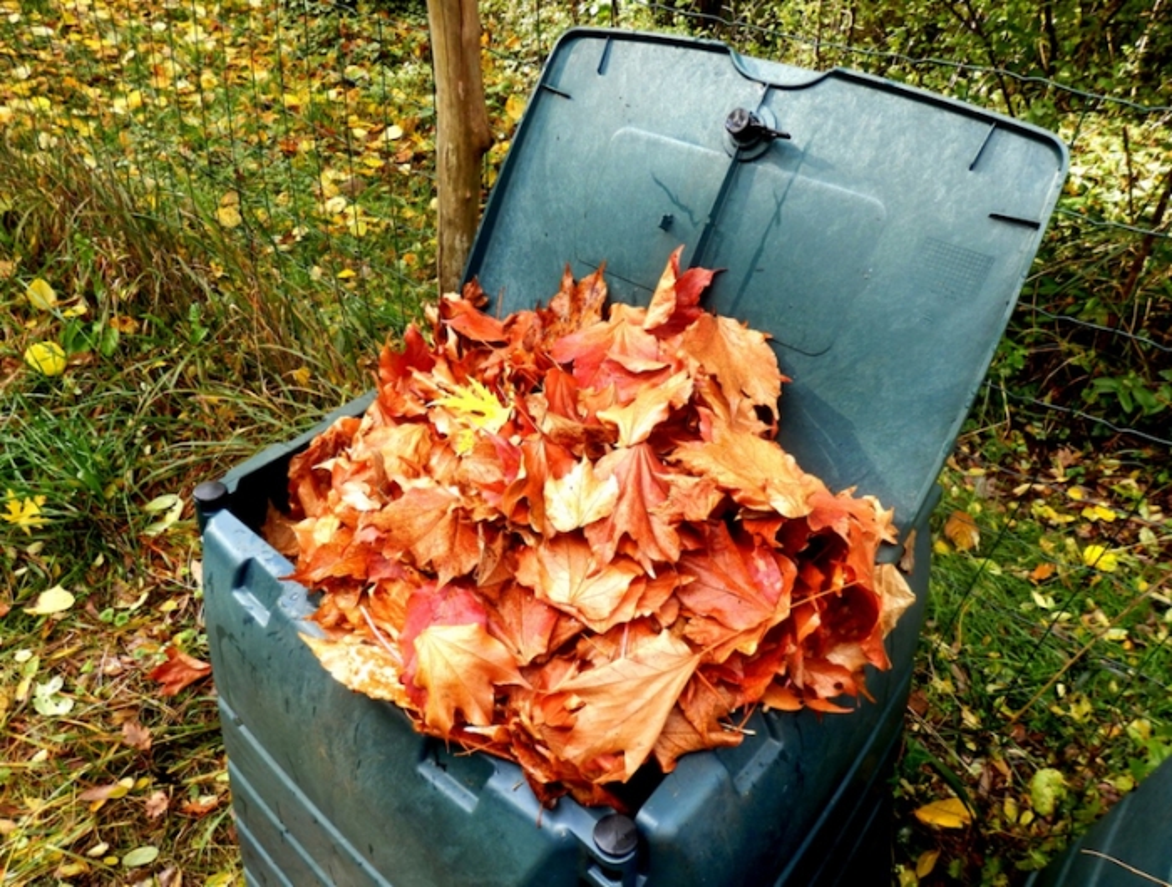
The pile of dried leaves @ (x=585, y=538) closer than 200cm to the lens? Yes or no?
Yes.

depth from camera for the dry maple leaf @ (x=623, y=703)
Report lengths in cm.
102.8

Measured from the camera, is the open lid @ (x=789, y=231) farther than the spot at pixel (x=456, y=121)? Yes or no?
No.

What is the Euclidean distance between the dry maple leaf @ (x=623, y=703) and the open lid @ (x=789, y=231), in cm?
55.7

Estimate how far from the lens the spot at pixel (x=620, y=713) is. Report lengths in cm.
102.5

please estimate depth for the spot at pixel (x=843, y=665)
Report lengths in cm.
109.8

